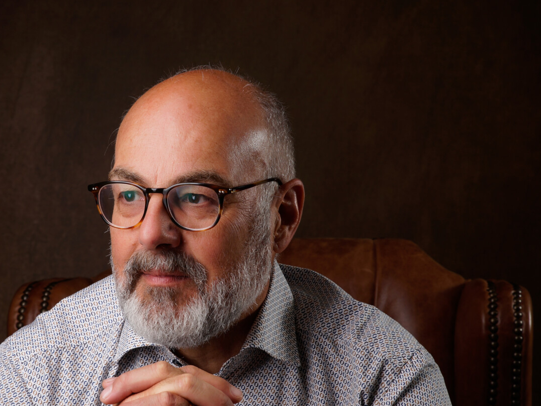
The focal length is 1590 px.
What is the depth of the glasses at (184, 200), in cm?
148.6
